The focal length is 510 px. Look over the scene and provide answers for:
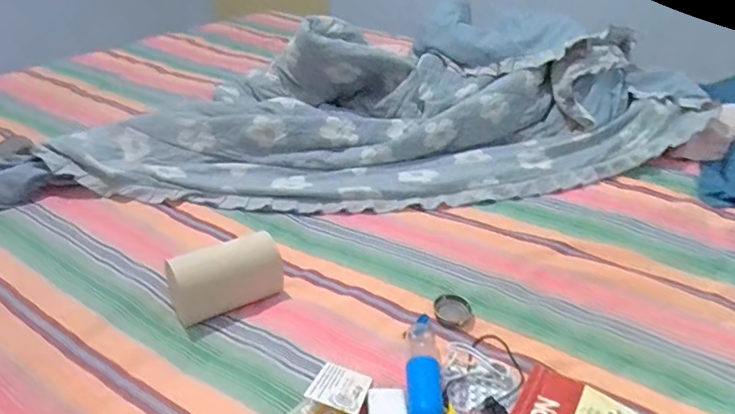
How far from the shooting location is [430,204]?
0.861 m

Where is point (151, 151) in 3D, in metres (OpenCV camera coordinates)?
(-0.389, -0.099, 0.892)

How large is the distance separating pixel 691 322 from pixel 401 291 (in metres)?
0.363

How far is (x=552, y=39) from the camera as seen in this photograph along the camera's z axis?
105.0 cm

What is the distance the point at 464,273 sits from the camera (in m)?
0.713

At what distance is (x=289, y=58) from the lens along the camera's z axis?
3.387 ft

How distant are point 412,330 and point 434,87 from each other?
2.122 feet

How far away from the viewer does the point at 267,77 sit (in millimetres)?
1116

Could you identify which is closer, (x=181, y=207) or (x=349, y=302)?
(x=349, y=302)

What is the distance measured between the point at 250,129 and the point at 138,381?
1.556ft

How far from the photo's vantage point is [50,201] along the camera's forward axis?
79.5 centimetres

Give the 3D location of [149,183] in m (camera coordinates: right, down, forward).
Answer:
(-0.375, -0.040, 0.853)

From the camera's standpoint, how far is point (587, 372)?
1.907 feet

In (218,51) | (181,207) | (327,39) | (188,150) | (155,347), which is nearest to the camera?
(155,347)

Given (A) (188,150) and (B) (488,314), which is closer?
(B) (488,314)

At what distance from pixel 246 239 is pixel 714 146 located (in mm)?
940

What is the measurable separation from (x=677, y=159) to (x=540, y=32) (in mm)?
371

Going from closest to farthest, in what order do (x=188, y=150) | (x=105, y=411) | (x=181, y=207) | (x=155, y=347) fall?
(x=105, y=411), (x=155, y=347), (x=181, y=207), (x=188, y=150)

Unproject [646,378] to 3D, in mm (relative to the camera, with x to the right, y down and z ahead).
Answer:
(314, 193, 593)

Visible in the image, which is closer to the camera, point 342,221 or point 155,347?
point 155,347

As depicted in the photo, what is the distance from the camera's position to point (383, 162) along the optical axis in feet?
3.105

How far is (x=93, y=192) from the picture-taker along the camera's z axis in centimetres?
82.0

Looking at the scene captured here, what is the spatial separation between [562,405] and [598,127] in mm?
637
